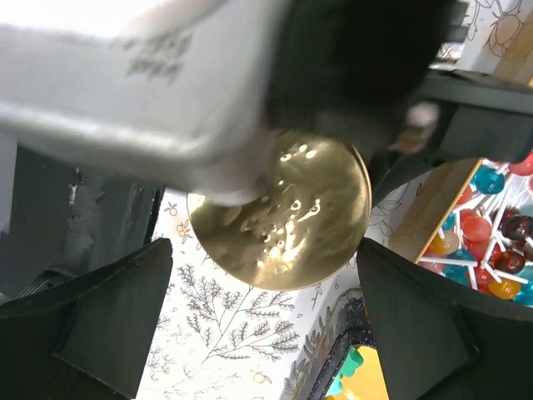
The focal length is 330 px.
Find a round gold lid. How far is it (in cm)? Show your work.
Position in the image: (289, 239)
Edges: (217, 262), (365, 167)
Span in pixels = √((365 − 217)² + (262 − 167)²) = 176 px
Actual span ≈ 8.0 cm
Depth = focal length × actual span / span in pixels = 330 × 8.0 / 176 = 15.0 cm
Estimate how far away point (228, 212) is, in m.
0.148
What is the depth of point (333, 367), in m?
0.178
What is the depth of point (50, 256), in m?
0.271
